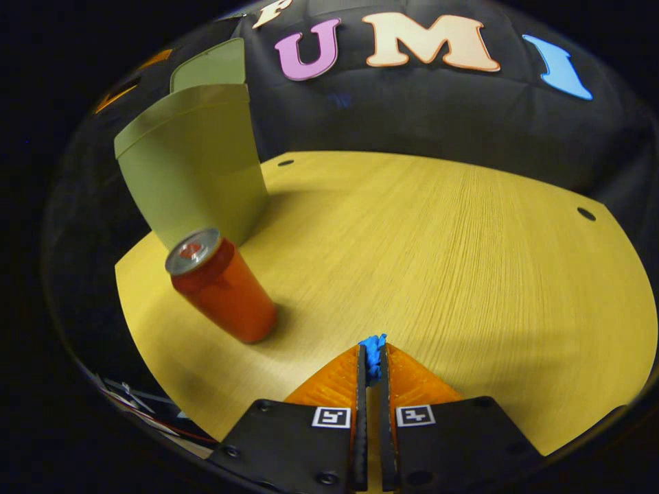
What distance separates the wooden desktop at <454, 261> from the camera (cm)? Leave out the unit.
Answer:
21.5
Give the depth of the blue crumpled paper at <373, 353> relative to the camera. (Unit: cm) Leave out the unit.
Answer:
12.2
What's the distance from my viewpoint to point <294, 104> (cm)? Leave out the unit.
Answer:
58.8
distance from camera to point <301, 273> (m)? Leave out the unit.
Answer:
0.246
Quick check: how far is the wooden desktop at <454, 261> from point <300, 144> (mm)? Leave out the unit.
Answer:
703
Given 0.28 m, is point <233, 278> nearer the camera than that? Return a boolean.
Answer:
True
